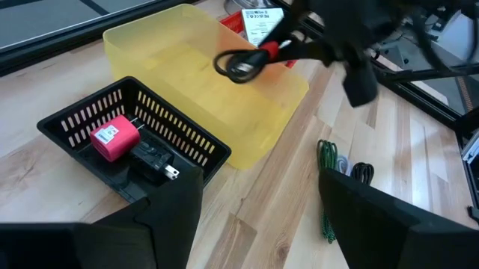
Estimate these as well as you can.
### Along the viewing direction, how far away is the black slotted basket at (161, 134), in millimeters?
311 millimeters

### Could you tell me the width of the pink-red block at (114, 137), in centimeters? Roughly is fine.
5 centimeters

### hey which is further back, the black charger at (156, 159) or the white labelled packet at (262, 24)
The white labelled packet

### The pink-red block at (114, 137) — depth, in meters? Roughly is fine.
0.26 meters

